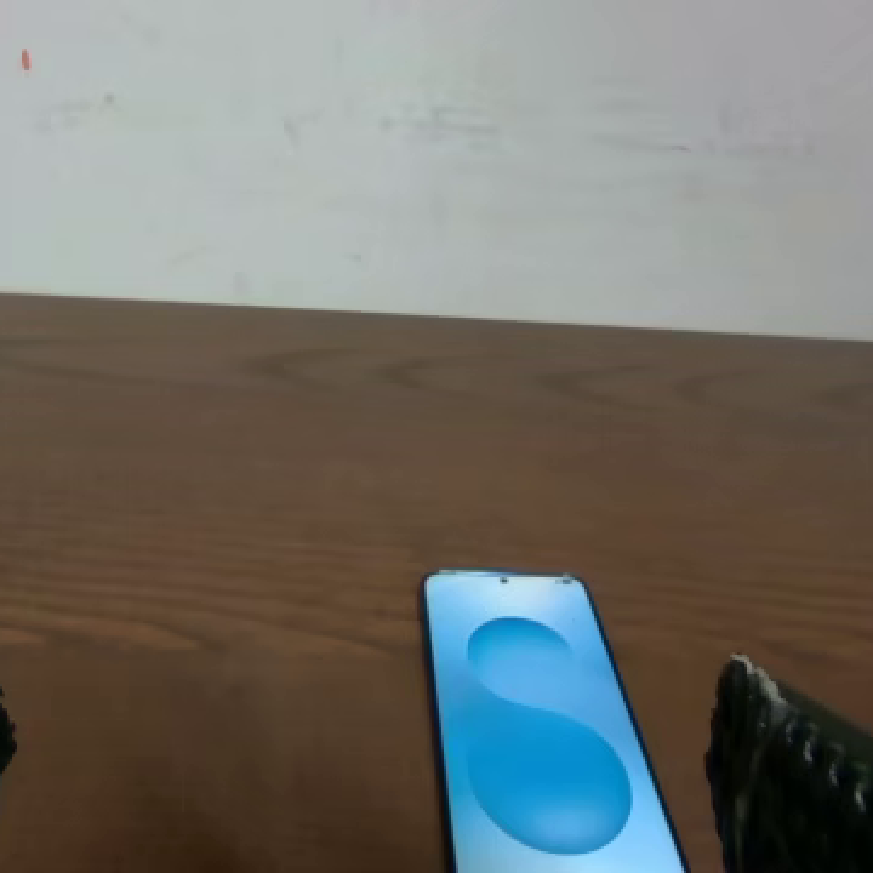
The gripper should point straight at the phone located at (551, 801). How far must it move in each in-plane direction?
Jog 6.2 centimeters right and 15.3 centimeters down.

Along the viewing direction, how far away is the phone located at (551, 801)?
26.3 centimeters or so.

